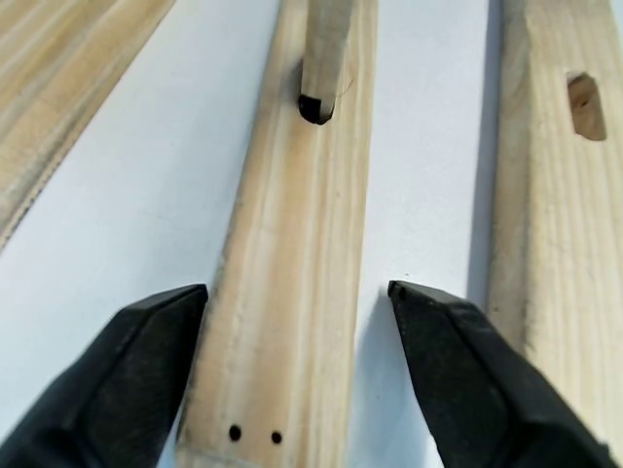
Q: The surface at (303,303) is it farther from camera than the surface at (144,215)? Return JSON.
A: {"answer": false}
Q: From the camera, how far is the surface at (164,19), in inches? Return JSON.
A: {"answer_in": 5.9}
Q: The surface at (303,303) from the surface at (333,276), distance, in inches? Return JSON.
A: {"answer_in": 0.5}
